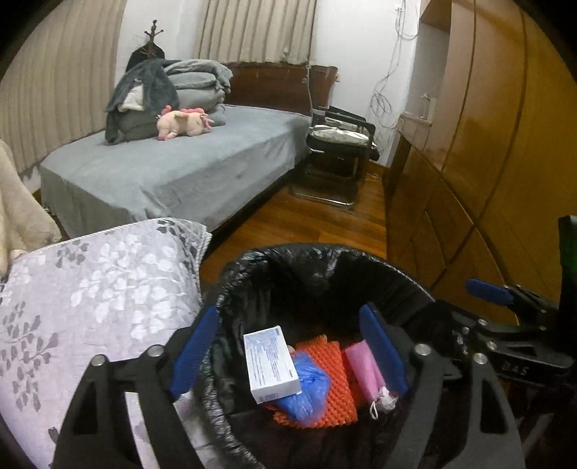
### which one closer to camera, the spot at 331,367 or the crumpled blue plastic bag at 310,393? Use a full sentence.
Of the spot at 331,367 and the crumpled blue plastic bag at 310,393, the lower depth value goes to the crumpled blue plastic bag at 310,393.

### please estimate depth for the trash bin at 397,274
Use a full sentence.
The range from the camera to the trash bin at 397,274 is 12in.

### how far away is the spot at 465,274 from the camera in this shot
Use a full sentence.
The estimated depth of the spot at 465,274 from the camera is 15in.

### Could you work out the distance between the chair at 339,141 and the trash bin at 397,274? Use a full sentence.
The 3D distance between the chair at 339,141 and the trash bin at 397,274 comes to 46in.

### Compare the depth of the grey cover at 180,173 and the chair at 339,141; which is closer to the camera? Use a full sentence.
Of the grey cover at 180,173 and the chair at 339,141, the one in front from the camera's view is the grey cover.

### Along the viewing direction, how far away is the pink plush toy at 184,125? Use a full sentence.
The camera depth at the pink plush toy at 184,125 is 37in.

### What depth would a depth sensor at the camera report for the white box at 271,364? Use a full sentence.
The z-distance from the camera to the white box at 271,364 is 9in.

